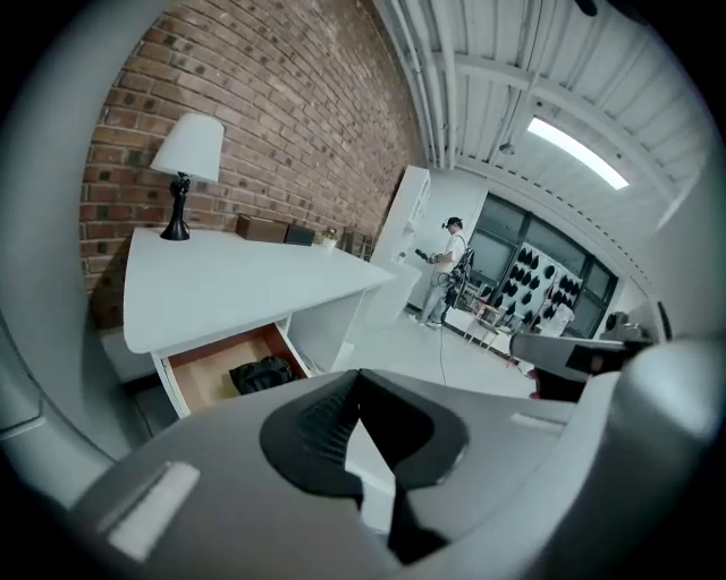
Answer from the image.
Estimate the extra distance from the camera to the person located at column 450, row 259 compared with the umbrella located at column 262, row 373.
The person located at column 450, row 259 sits 179 cm further back.
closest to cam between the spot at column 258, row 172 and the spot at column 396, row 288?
The spot at column 258, row 172 is nearer.
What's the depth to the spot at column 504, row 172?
213 cm.
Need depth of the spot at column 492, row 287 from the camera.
Maybe 280 cm.
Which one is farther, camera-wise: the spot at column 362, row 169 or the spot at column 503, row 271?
The spot at column 503, row 271 sits farther back.
